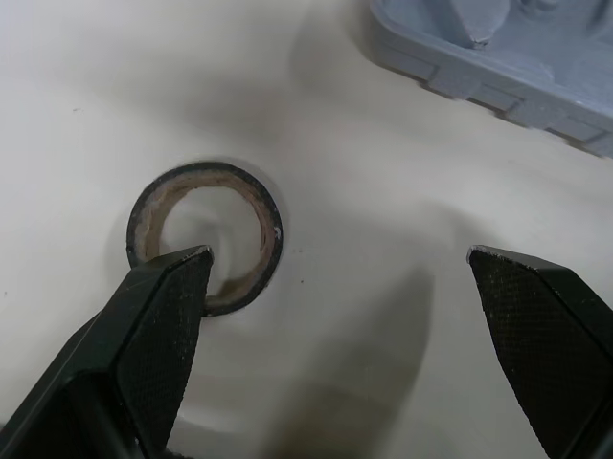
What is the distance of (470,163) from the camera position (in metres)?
0.11

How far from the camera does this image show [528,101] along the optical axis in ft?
0.35

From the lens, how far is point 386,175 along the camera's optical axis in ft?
0.37

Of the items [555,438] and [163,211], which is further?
[163,211]

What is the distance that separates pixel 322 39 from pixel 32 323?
118mm

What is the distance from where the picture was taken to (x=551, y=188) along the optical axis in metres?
0.11

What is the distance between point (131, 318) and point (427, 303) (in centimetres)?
7.7

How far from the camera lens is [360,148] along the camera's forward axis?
0.11m

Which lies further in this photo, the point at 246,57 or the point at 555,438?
the point at 246,57

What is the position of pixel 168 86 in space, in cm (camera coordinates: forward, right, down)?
(11.5, -4.3, -4.3)

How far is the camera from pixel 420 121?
0.12m

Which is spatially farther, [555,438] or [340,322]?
[340,322]

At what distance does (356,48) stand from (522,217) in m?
0.07

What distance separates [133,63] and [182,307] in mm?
82

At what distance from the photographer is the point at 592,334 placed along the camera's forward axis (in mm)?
60

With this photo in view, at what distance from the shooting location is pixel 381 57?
11.3 centimetres

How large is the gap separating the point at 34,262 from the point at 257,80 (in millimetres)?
83

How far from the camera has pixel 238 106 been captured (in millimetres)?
114

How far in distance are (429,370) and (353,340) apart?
0.87 inches

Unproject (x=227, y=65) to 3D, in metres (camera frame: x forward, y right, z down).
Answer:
(0.117, -0.025, -0.050)

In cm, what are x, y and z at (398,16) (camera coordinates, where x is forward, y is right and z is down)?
(11.3, 2.7, -6.3)
